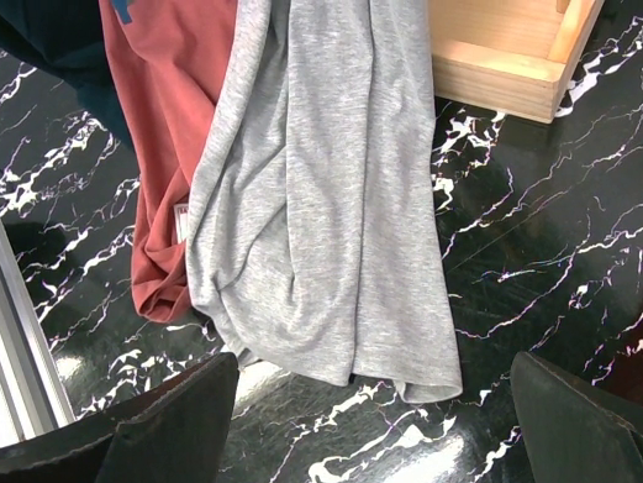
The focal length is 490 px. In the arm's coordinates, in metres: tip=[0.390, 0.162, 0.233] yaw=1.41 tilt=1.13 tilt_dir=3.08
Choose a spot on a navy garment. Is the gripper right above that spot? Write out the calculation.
Navy garment: at (54, 36)
Where the gripper would land: (440, 399)
Gap right in the picture ≈ -0.269 m
Gap up in the picture ≈ 0.269 m
Picture right, in the arm's axes = (cos(yaw), sin(yaw)) = (cos(1.41), sin(1.41)) = (0.160, 0.987)
Picture up, in the arm's axes = (-sin(yaw), cos(yaw)) = (-0.987, 0.160)
Move = gap right × picture right + gap up × picture up = -0.269 × (0.160, 0.987) + 0.269 × (-0.987, 0.160) = (-0.309, -0.222) m
Goal = tip + move = (0.390, 0.162) + (-0.309, -0.222) = (0.081, -0.060) m
Length of the move = √((-0.309)² + (-0.222)²) = 0.380 m
Lined up (within 0.02 m)? 0.380 ≥ 0.02, so no
